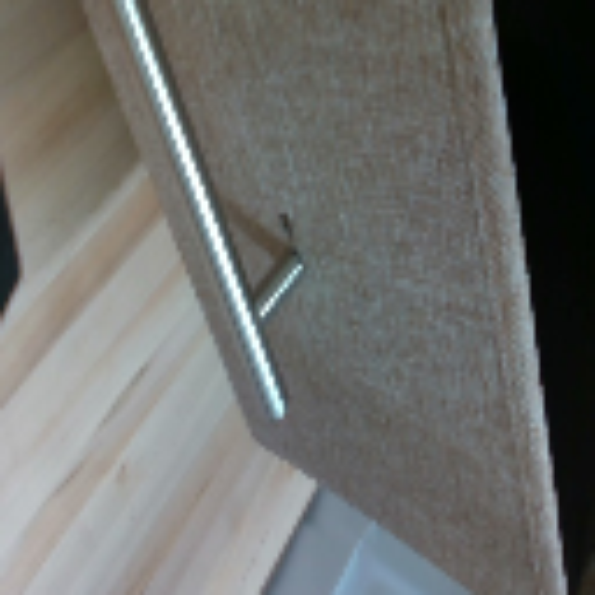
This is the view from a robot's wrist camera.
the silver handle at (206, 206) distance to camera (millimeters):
198
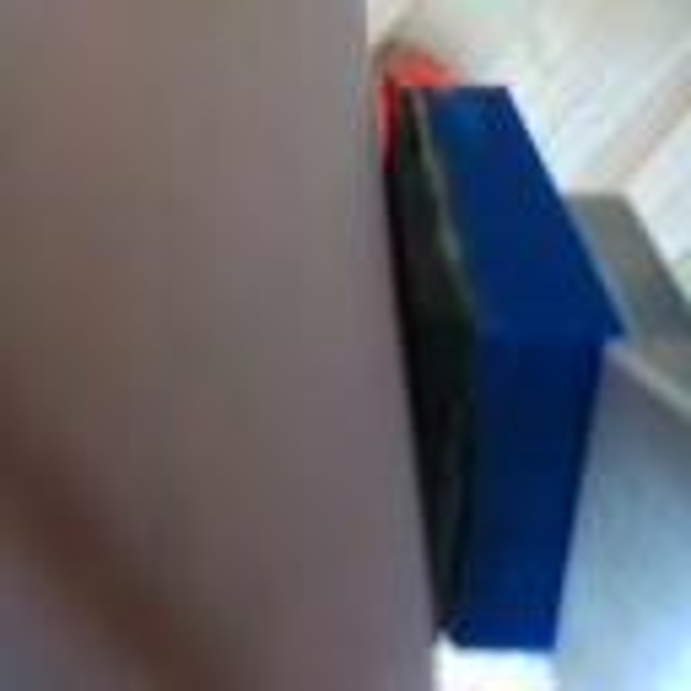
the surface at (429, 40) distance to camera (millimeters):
583
